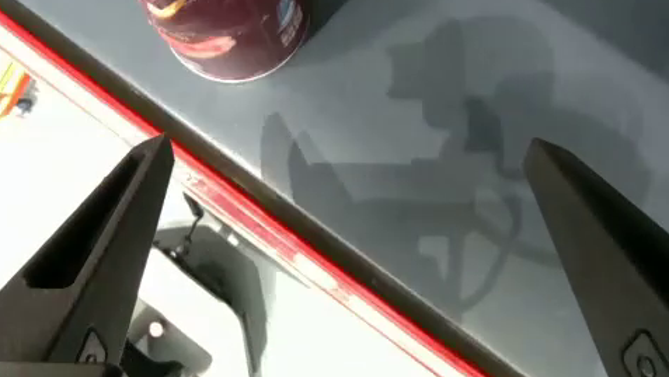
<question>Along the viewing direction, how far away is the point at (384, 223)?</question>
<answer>~21.5cm</answer>
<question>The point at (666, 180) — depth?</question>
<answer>~21.8cm</answer>
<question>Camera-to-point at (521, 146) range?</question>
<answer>~21.8cm</answer>
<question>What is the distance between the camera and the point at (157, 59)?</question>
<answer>~22.3cm</answer>
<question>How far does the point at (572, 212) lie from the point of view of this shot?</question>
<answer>~10.5cm</answer>
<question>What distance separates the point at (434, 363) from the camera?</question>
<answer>~22.1cm</answer>
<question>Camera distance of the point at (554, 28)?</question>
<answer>~22.2cm</answer>
